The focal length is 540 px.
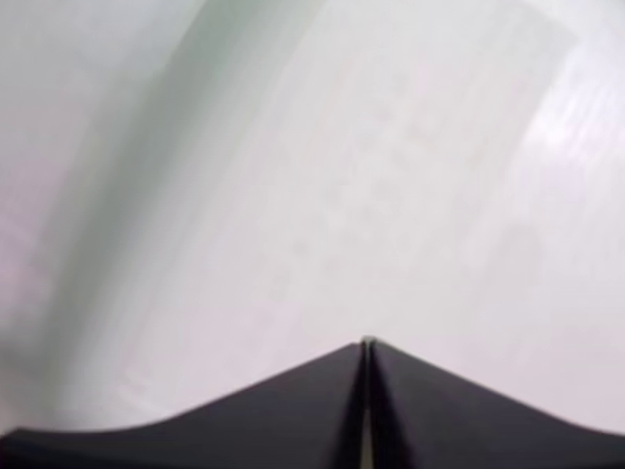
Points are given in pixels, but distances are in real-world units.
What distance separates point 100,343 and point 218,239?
21.9 cm

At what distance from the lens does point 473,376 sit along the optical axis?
72.0 centimetres

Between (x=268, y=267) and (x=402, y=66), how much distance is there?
11.94 inches

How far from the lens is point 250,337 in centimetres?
68.7

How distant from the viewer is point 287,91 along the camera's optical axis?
2.099ft

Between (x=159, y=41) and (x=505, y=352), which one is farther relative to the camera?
(x=505, y=352)

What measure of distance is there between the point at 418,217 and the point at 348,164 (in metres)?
0.113

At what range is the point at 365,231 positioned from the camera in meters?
0.676

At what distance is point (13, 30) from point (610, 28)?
0.832 meters

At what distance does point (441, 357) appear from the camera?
71.1cm

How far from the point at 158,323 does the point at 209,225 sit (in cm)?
14.7

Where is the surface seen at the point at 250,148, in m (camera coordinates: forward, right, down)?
(0.651, -0.077, -0.104)

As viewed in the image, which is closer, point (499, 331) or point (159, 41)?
point (159, 41)

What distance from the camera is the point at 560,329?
72.0cm

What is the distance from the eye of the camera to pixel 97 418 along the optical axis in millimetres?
686

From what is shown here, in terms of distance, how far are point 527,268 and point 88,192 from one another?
59.3cm

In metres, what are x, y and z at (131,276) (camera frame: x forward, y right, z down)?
(0.662, -0.232, 0.054)

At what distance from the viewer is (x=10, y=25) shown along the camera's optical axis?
1.954ft

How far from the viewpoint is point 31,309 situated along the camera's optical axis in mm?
656

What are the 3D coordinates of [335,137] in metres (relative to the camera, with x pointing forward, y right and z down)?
(0.653, 0.028, -0.119)
